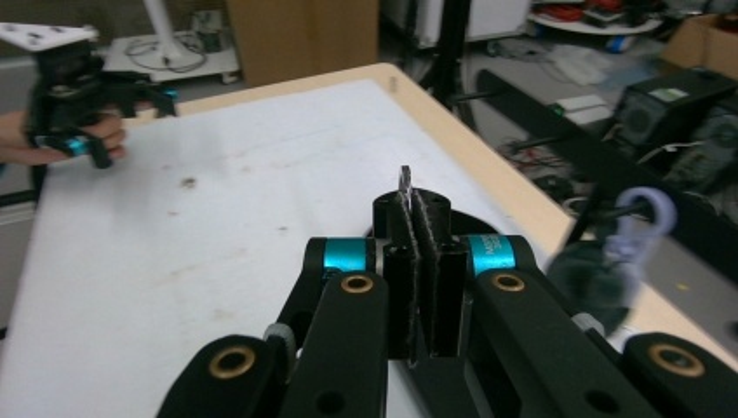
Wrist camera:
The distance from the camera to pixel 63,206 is 45.5 centimetres.
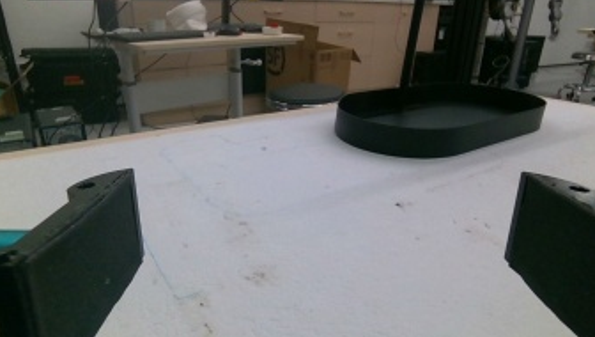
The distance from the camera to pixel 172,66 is 207.4 centimetres.
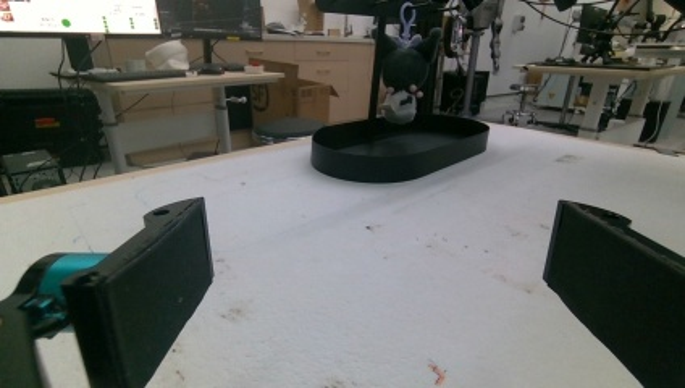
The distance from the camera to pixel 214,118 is 212.0 centimetres.
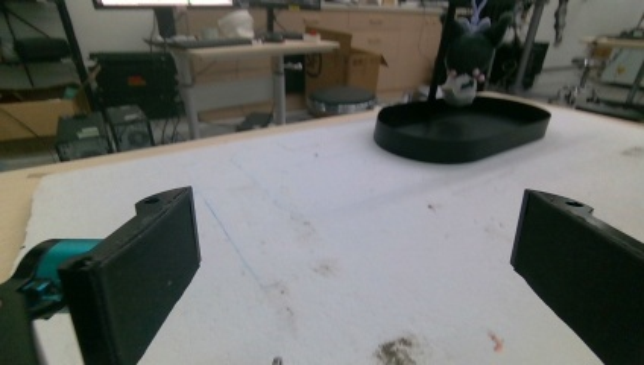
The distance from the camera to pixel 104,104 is 230.7 centimetres.
